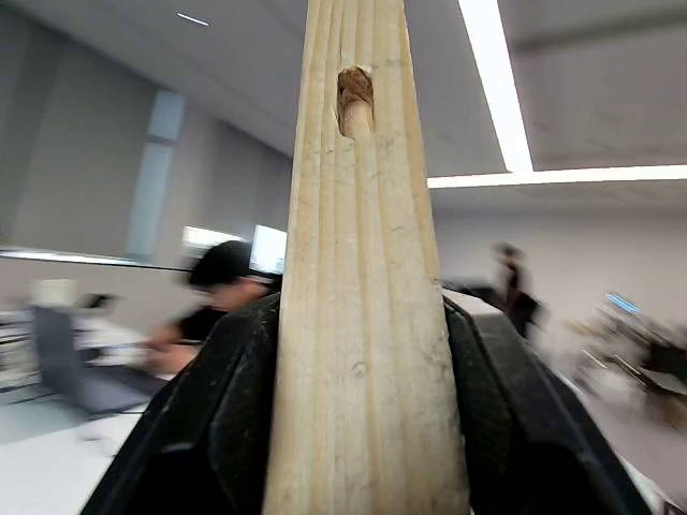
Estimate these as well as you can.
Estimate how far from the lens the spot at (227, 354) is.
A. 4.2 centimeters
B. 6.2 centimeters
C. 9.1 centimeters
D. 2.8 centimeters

B.

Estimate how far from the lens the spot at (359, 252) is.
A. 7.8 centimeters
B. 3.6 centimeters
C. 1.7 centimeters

A.

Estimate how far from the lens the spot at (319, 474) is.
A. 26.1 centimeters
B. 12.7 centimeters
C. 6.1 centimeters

C.

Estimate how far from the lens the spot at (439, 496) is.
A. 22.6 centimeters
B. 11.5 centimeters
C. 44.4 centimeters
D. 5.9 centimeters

D.

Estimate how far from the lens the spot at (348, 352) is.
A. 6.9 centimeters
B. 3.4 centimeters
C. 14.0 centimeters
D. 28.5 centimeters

A.

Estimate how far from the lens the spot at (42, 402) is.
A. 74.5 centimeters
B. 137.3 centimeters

A.

